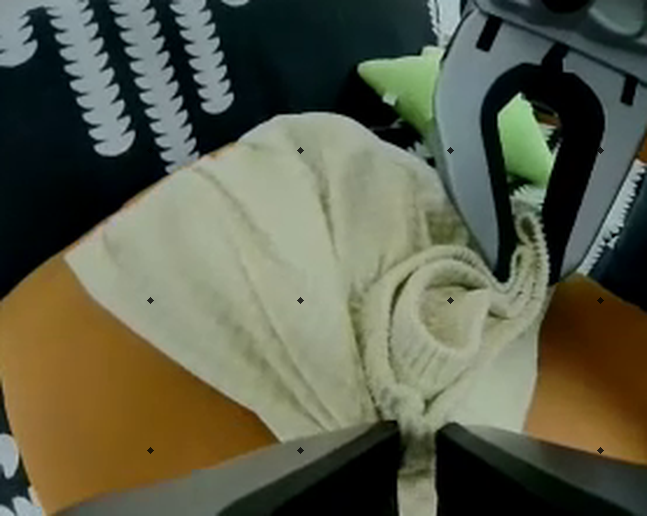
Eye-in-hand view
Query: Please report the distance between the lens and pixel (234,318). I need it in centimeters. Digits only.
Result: 14.8
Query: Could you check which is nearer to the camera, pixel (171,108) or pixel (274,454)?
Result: pixel (274,454)
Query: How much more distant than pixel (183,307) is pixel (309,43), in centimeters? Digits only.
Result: 33.2
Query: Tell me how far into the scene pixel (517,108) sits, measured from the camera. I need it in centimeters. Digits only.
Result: 46.1
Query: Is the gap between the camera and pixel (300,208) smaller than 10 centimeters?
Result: no
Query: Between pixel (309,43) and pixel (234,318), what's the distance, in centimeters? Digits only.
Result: 48.6
